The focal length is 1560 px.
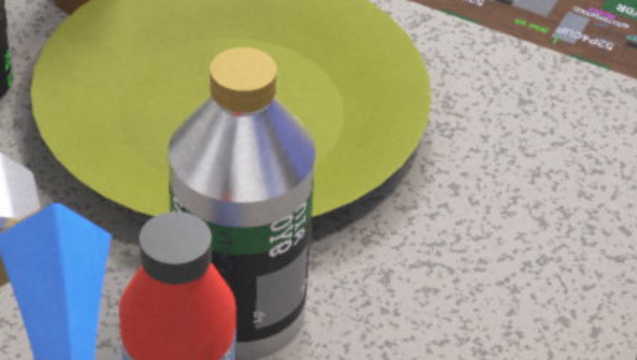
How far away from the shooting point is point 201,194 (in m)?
0.717

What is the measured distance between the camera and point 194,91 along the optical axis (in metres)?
0.934

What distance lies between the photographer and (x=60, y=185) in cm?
87.8

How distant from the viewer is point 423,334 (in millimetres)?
813

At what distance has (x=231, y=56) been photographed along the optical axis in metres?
0.709

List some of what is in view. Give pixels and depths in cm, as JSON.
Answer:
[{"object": "bottle", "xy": [250, 196], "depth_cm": 71.4}, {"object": "plate", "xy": [168, 47], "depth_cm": 96.1}]

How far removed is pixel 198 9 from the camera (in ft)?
3.208

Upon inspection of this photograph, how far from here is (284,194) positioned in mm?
720
